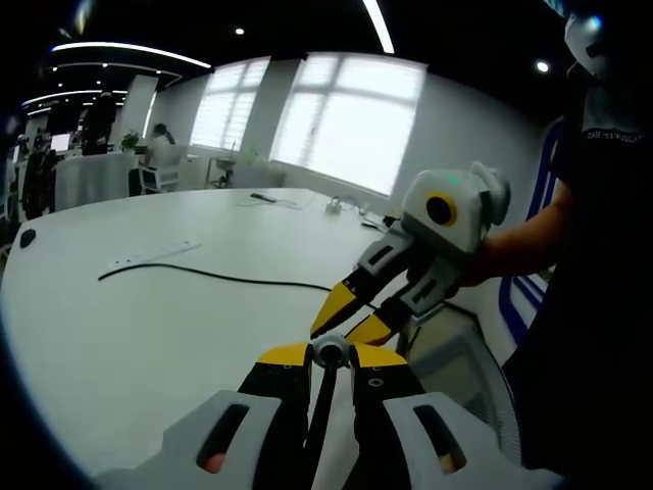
1. Distance of the point at 217,82 relative to the gland at 329,352?
A) 8842 millimetres
B) 5036 millimetres
B
2. Depth to the point at 284,202, please.
A) 1331 millimetres
B) 526 millimetres
C) 837 millimetres
A
3. What is the true 3D distance from the point at 451,186 to the point at 168,241?
A) 666 millimetres
B) 1312 millimetres
C) 338 millimetres
D) 2586 millimetres
A
4. In terms of distance from the camera, does the gland at 329,352 exceed the point at 223,274?
A) No
B) Yes
A
5. The point at 217,82 — depth?
A) 2132 millimetres
B) 1077 millimetres
C) 2999 millimetres
D) 1515 millimetres
C
